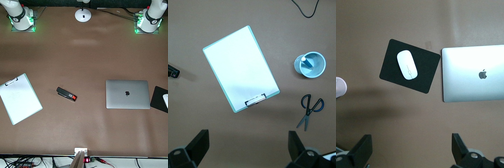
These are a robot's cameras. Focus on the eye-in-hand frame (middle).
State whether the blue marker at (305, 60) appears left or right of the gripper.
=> right
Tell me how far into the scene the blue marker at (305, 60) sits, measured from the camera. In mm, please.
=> 481
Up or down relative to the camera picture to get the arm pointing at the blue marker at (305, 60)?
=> up
